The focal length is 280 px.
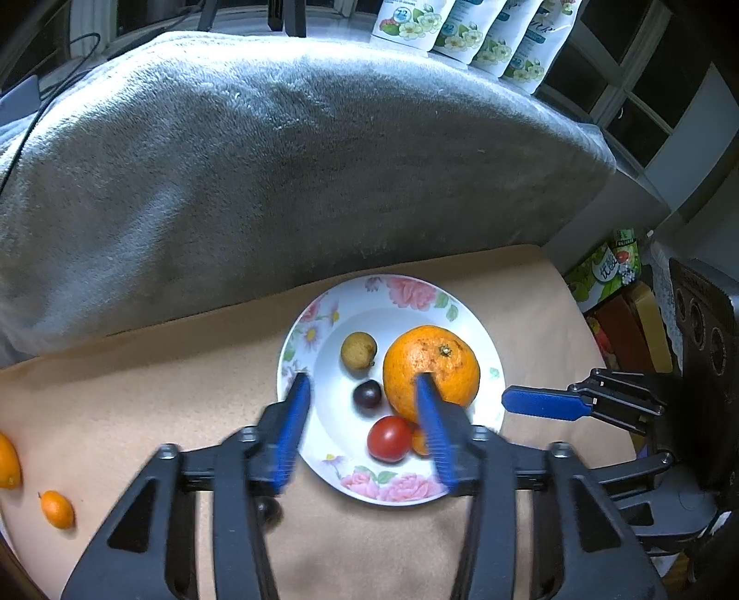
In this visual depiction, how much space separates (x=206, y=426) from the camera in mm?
168

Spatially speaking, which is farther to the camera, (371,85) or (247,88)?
(371,85)

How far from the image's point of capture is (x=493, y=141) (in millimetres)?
155

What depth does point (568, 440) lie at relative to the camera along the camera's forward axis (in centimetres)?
22.6

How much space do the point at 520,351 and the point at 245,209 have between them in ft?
0.906

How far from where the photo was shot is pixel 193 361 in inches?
7.27

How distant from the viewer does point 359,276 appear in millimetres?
239

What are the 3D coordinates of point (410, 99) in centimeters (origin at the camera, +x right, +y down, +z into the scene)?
(2.1, -10.4, 11.4)

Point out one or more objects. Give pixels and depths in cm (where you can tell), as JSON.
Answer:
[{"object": "half-hidden kumquat", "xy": [419, 441]}, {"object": "plush grey blanket", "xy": [276, 161], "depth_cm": 11.3}, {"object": "shiny red tomato", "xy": [389, 438], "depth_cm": 17.2}, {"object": "smooth dark plum", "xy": [368, 394], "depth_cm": 19.0}, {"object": "matte tan longan", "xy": [358, 350], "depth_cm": 20.0}]

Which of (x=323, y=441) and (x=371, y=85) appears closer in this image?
(x=371, y=85)

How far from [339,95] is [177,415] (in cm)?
22.7

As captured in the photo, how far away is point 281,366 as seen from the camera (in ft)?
0.579

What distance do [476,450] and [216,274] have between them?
0.162m

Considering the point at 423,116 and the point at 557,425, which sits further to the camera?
the point at 557,425

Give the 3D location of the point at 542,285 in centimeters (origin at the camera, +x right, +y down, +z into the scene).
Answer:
(22.4, -2.7, 31.6)

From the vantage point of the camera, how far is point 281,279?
0.647 ft

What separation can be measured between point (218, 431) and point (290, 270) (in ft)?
0.424

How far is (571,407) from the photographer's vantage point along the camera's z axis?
4.94 inches
